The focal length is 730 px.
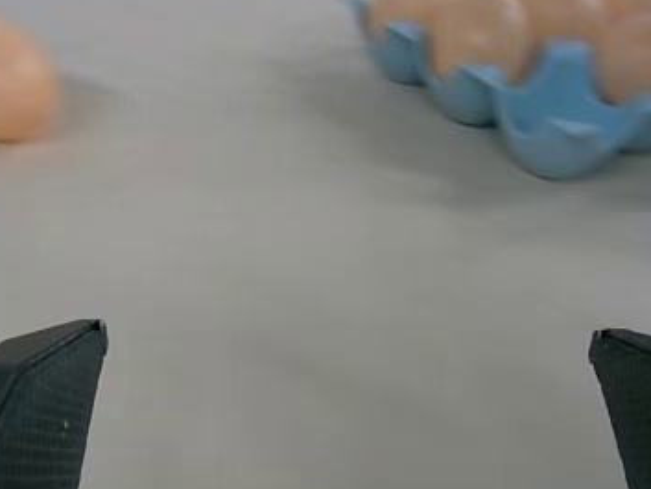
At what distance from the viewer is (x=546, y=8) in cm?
30.1

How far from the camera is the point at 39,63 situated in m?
0.262

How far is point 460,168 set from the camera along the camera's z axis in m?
0.271

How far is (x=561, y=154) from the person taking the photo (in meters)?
0.267

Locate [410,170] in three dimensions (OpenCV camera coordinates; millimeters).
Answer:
(30, -26, 266)

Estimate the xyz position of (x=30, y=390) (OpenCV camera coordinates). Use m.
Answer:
(-0.031, 0.015, 0.073)

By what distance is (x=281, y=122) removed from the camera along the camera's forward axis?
0.291 m

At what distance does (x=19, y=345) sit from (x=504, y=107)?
0.233 metres

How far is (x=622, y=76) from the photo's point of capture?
28.1 centimetres

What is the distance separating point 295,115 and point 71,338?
22.0 cm

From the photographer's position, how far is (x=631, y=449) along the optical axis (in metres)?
0.091

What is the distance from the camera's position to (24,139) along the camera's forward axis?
254 mm

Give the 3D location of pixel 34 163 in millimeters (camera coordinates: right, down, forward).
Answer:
(-98, -27, 241)

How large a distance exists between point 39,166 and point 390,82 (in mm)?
166

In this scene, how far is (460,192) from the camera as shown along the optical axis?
0.256m

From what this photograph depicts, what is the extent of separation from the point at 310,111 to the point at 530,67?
88 mm
